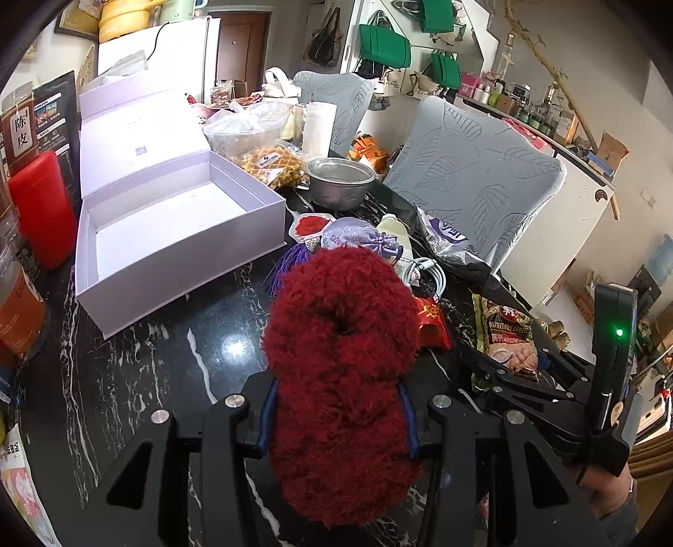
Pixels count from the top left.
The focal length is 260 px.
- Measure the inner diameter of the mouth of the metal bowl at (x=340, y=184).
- about 3 inches
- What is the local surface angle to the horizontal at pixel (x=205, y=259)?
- about 89 degrees
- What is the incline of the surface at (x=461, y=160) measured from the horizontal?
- about 63 degrees
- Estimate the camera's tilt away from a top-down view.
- about 47 degrees
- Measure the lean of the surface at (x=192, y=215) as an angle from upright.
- about 89 degrees
